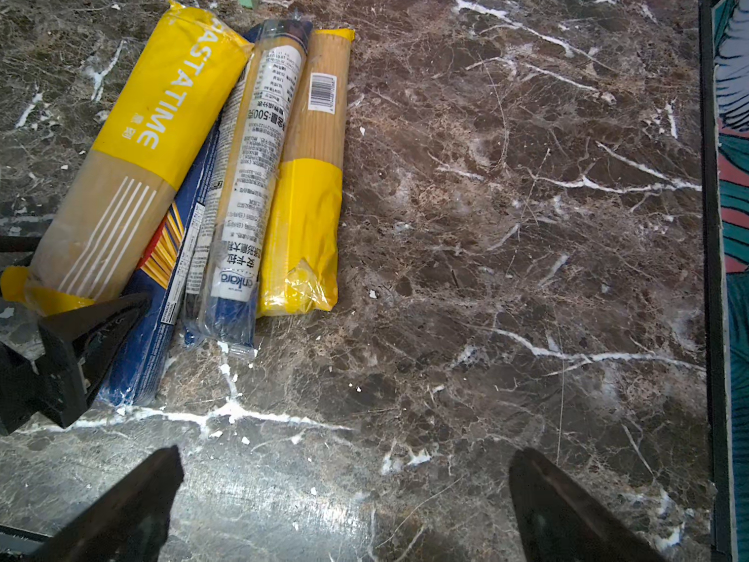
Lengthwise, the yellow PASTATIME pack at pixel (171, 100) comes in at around 14.2 centimetres.
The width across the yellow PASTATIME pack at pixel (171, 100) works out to 7.9 centimetres.
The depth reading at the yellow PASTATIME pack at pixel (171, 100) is 26.4 centimetres.
